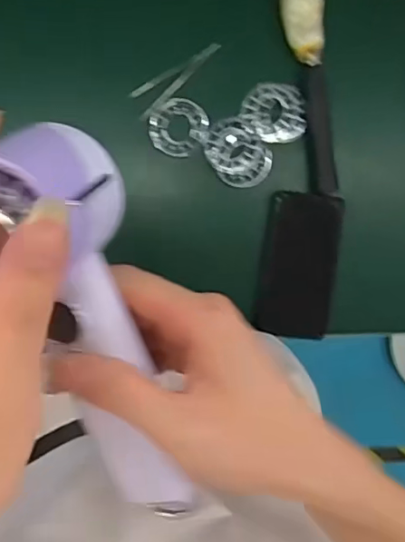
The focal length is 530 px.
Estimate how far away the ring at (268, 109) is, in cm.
57.2
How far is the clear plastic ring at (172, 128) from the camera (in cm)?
57.5
